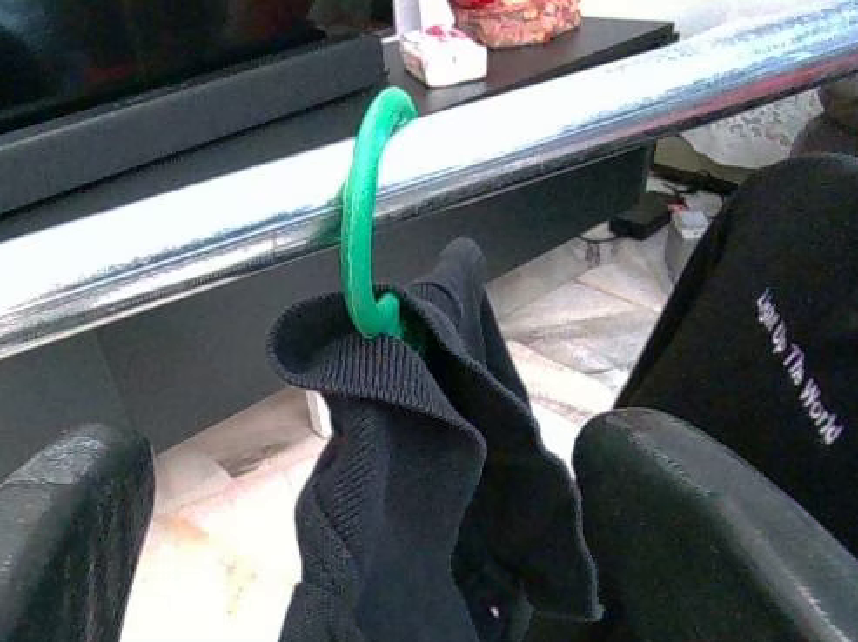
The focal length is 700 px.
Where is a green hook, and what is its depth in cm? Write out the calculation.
Pixel: (369, 206)
Edge pixels: (366, 338), (383, 90)
Size in pixels = sqrt((383 - 366)^2 + (338 - 90)^2) = 249 px
Real size ≈ 4.8 cm
Depth = focal length * real size / size in pixels = 700 * 4.8 / 249 = 13.5 cm
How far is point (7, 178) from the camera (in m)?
0.824
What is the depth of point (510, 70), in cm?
105.0
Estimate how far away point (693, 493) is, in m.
0.076
